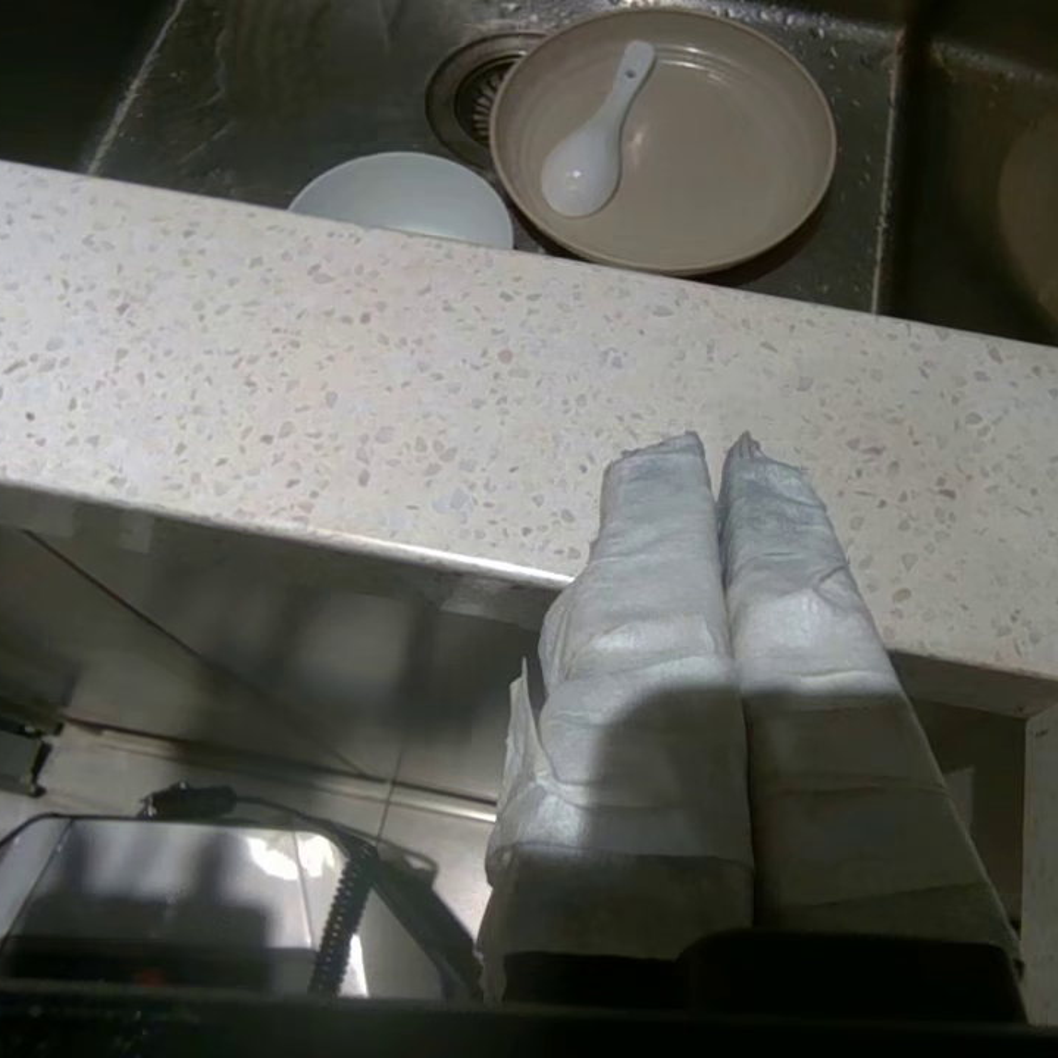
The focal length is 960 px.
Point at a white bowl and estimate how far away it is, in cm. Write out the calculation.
Position in the image: (400, 188)
Edges: (317, 177), (506, 207)
Apparent span = √((506 - 317)² + (207 - 177)²) = 191 px
Actual span ≈ 10.6 cm
Depth = focal length · actual span / apparent span = 960 · 10.6 / 191 = 53.3 cm
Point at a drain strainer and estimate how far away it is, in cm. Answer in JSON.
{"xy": [459, 97], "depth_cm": 61.1}
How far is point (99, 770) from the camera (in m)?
1.054
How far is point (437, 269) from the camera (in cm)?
28.8
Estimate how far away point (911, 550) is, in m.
0.259
